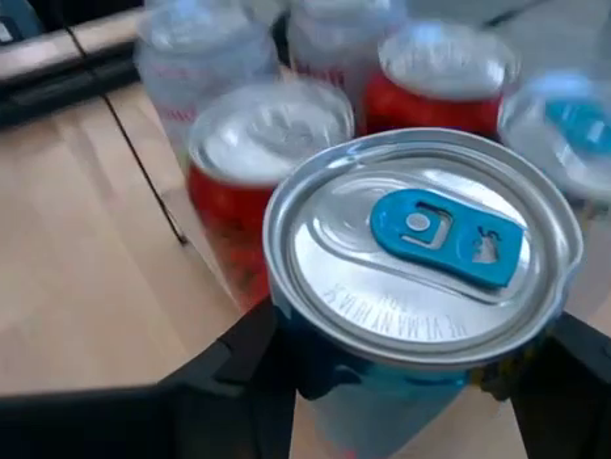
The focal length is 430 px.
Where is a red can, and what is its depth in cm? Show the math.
Location: (449, 71)
Opposite edges: (373, 76), (515, 79)
Apparent size = √((515 − 373)² + (79 − 76)²) = 142 px
Physical size ≈ 5.3 cm
Distance = focal length × physical size ÷ apparent size = 430 × 5.3 ÷ 142 = 16.0 cm
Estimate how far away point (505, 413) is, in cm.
19.9
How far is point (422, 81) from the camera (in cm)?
15.8
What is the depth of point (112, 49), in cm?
50.6
